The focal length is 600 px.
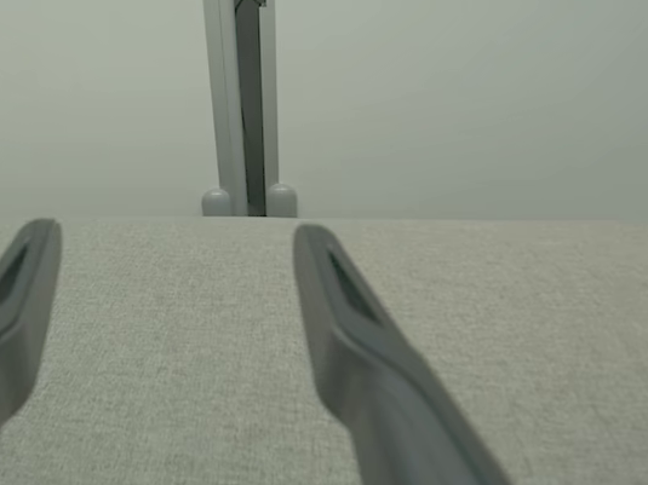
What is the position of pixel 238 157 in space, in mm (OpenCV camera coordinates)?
(-109, -108, 749)

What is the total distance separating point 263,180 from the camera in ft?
2.581

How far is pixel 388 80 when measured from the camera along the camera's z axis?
2.325 ft

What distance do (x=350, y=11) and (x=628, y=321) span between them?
0.465 meters

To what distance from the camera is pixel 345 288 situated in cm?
9.3

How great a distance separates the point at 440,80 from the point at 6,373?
27.05 inches

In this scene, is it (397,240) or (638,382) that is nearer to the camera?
(638,382)

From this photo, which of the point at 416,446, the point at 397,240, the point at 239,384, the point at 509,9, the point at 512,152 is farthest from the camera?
the point at 512,152

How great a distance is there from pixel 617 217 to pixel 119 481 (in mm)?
710

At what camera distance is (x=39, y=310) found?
8.5cm

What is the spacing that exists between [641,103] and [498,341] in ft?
1.720

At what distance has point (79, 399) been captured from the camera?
257 millimetres

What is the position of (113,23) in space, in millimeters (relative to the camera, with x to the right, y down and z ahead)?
(-244, -259, 654)

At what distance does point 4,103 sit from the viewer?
692 millimetres

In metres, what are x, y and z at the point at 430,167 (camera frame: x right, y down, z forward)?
(0.124, -0.092, 0.763)

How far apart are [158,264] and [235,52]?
0.397 metres

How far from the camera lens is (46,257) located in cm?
9.2

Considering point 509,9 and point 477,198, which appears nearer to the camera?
point 509,9

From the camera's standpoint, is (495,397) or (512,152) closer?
(495,397)

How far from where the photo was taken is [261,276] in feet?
1.174

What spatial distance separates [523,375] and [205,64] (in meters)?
0.527

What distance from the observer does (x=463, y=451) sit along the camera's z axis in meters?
0.072

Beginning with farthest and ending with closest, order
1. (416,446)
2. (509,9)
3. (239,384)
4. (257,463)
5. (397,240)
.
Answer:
(509,9) > (397,240) > (239,384) > (257,463) > (416,446)
